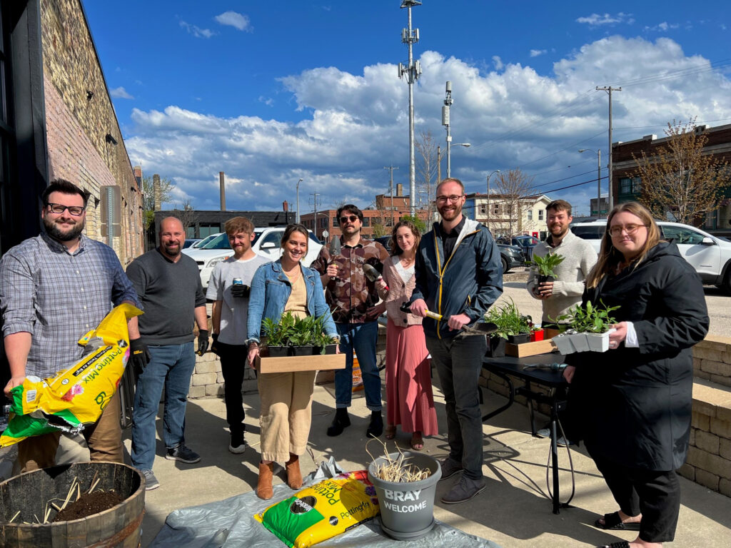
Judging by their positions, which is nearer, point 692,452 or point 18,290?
point 18,290

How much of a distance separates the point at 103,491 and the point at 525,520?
2471 millimetres

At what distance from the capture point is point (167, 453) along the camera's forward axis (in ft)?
13.3

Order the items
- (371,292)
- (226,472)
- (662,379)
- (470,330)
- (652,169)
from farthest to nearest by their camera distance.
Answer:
(652,169) → (371,292) → (226,472) → (470,330) → (662,379)

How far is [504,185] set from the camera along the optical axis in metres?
28.8

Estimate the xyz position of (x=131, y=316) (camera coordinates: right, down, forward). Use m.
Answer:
(-1.33, 0.24, 2.73)

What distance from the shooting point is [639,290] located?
8.14ft

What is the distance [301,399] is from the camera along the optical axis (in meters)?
3.42

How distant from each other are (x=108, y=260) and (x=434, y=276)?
6.99ft

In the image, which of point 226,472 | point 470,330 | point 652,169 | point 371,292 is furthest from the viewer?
point 652,169

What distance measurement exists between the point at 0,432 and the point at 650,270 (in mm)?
4450

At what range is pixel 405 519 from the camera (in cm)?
273

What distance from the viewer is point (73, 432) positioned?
2320 mm

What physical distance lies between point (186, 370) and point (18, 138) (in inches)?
108

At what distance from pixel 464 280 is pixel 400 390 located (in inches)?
52.8

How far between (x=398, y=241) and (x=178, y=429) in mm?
2457

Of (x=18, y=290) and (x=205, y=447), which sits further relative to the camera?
(x=205, y=447)

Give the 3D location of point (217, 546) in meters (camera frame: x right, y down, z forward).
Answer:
(-0.84, 1.55, 2.74)

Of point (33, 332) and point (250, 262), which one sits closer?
point (33, 332)

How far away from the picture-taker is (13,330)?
7.91 ft

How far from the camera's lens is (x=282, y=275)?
356 centimetres

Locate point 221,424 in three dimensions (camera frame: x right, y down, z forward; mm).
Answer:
(-1462, 1535, 4895)

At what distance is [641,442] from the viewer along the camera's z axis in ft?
8.03
